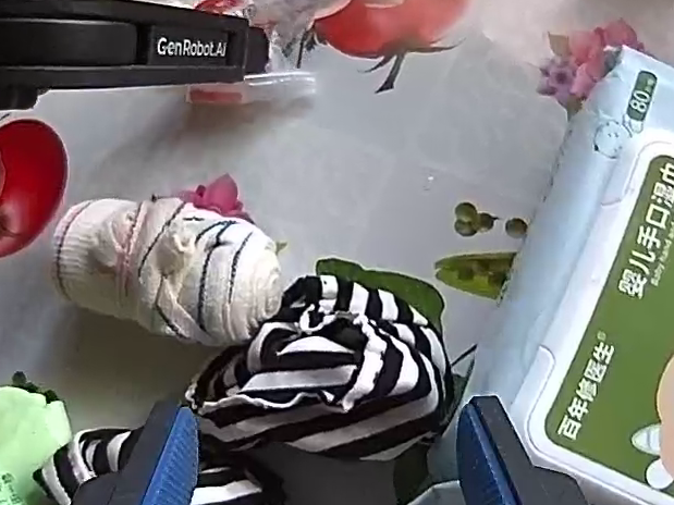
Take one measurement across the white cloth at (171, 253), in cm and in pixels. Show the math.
True size ~ 4.4 cm
Opposite edges: (147, 329), (188, 204)
Apparent size = sqrt((188 - 147)**2 + (329 - 204)**2) = 132 px
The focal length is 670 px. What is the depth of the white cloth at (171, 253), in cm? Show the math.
Distance from the camera = focal length * true size / apparent size = 670 * 4.4 / 132 = 22.3 cm
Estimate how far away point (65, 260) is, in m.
0.218
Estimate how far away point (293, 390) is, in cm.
19.0
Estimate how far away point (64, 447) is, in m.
0.189
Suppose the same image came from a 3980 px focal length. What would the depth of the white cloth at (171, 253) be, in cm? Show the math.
Distance from the camera = focal length * true size / apparent size = 3980 * 4.4 / 132 = 132.7 cm
